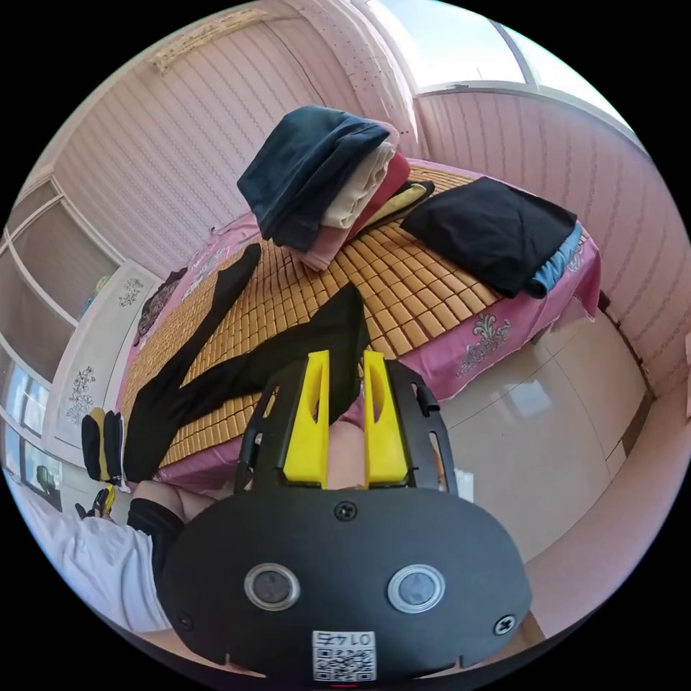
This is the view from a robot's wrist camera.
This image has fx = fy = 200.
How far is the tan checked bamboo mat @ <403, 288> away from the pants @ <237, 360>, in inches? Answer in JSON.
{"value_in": 15.2}
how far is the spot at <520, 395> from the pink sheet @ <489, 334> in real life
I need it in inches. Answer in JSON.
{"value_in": 24.8}
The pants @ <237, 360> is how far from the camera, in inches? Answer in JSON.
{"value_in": 16.6}
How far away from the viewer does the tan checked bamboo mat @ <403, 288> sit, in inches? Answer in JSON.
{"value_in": 14.0}
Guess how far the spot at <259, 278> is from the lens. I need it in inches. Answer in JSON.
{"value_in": 24.3}
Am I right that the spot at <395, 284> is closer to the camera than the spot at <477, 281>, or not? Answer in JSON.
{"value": false}
